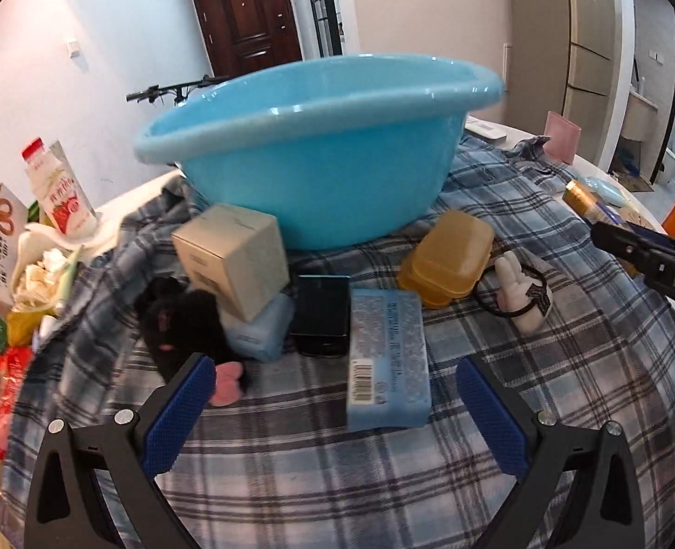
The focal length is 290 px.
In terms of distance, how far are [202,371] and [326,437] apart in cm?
7.8

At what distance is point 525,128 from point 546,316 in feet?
5.817

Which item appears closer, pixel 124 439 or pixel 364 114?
pixel 124 439

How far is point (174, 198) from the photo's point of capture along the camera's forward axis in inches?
10.26

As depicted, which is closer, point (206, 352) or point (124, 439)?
point (124, 439)

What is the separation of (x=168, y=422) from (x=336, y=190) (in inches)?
5.23

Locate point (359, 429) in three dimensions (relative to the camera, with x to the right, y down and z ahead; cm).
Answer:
(1.1, 7.9, 13.1)

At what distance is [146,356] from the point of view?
0.548 feet

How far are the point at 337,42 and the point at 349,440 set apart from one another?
8.223 feet

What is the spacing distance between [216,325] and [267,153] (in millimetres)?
91

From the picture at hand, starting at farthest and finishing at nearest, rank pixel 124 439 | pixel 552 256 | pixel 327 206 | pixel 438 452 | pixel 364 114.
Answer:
pixel 552 256, pixel 327 206, pixel 438 452, pixel 364 114, pixel 124 439

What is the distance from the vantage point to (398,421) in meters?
0.126

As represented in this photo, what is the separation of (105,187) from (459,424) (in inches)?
53.09

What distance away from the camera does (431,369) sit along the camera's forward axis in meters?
0.152

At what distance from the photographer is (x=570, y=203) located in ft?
0.506

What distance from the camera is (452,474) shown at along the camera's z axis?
110mm

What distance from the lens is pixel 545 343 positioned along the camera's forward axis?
146 mm

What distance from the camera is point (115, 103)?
0.892 metres

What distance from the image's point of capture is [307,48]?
8.542ft

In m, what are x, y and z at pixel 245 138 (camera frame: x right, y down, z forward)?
(-0.035, -0.052, 0.098)

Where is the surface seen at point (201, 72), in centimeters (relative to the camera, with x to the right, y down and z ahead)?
(-147.5, -219.6, 228.6)

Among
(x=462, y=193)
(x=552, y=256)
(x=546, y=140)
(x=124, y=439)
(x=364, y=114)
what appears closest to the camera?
(x=124, y=439)

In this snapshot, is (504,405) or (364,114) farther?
(364,114)
